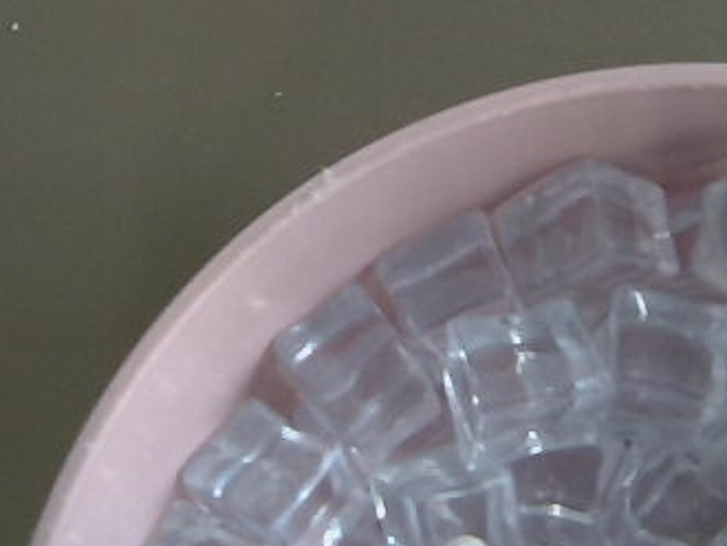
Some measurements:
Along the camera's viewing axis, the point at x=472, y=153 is 6 inches out.
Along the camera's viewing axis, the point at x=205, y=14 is 10 inches out.
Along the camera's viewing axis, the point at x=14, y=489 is 10 inches out.
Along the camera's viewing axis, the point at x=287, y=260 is 6 inches out.
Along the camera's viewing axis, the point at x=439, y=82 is 10 inches out.
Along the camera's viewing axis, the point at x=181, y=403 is 7 inches out.
